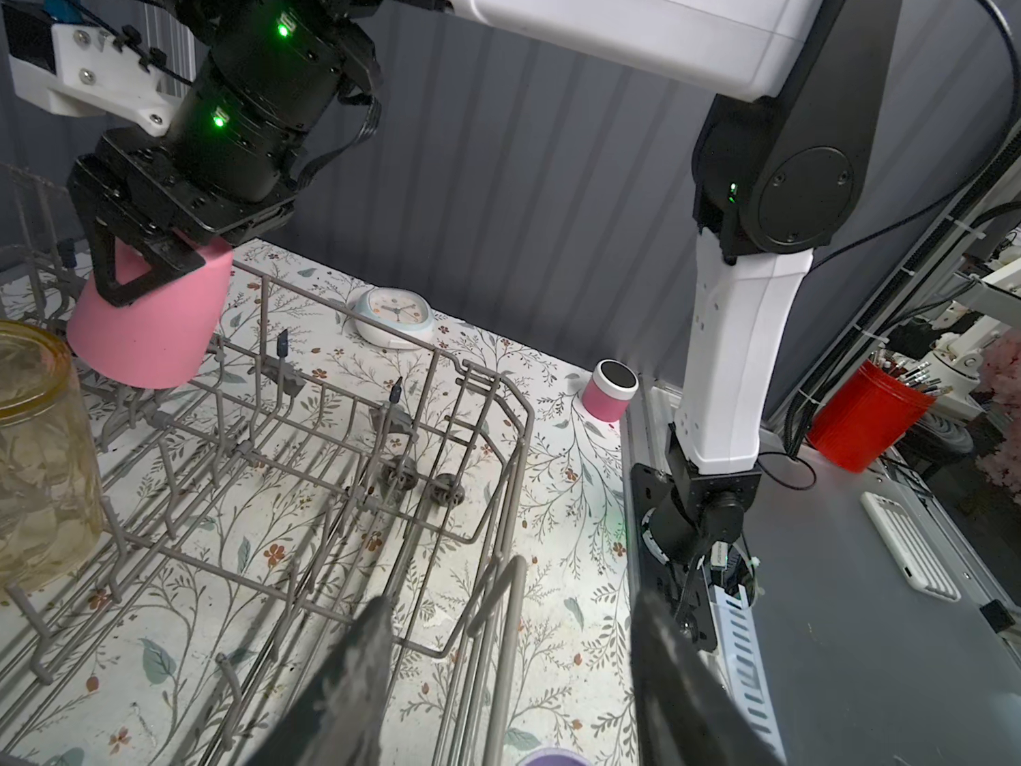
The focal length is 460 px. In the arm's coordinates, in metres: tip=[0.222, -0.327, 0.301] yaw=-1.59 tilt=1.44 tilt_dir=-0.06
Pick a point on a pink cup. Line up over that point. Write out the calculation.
Pink cup: at (143, 344)
Spot straight below the gripper: below the image
Gap right in the image ≈ -0.209 m
Gap up in the image ≈ 0.208 m
Image right, in the arm's axes = (cos(yaw), sin(yaw)) = (cos(-1.59), sin(-1.59)) = (-0.019, -1.000)
Image up, in the arm's axes = (-sin(yaw), cos(yaw)) = (1.000, -0.019)
Move = gap right * image right + gap up * image up = -0.209 * (-0.019, -1.000) + 0.208 * (1.000, -0.019) = (0.212, 0.205) m
Target = tip + move = (0.222, -0.327) + (0.212, 0.205) = (0.434, -0.122) m
Distance to move = sqrt(0.212^2 + 0.205^2) = 0.295 m
Lined up already (within 0.02 m)? 0.295 >= 0.02, so no
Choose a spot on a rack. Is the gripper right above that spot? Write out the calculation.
Rack: at (247, 449)
Spot straight below the gripper: below the image
Gap right in the image ≈ -0.155 m
Gap up in the image ≈ 0.228 m
Image right, in the arm's axes = (cos(yaw), sin(yaw)) = (cos(-1.59), sin(-1.59)) = (-0.019, -1.000)
Image up, in the arm's axes = (-sin(yaw), cos(yaw)) = (1.000, -0.019)
Move = gap right * image right + gap up * image up = -0.155 * (-0.019, -1.000) + 0.228 * (1.000, -0.019) = (0.231, 0.151) m
Target = tip + move = (0.222, -0.327) + (0.231, 0.151) = (0.453, -0.176) m
Distance to move = sqrt(0.231^2 + 0.151^2) = 0.276 m
Lined up (within 0.02 m)? 0.276 >= 0.02, so no
